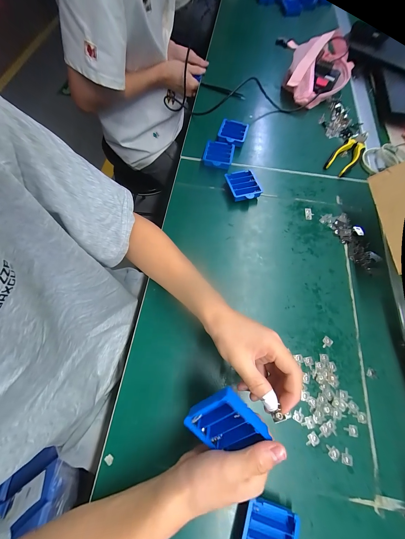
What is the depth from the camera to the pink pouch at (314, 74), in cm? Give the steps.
Edges: (312, 37), (312, 108)
Physical size across the view ≈ 20.1 cm
Size in pixels = 108 - 37 = 71 px
Focal length ≈ 210 px
Depth = focal length × physical size / size in pixels = 210 × 20.1 / 71 = 59.5 cm
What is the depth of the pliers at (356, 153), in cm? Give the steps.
Edges: (361, 133), (326, 169)
Physical size across the view ≈ 12.0 cm
Size in pixels = √((361 - 326)² + (169 - 133)²) = 50 px
Depth = focal length × physical size / size in pixels = 210 × 12.0 / 50 = 50.4 cm
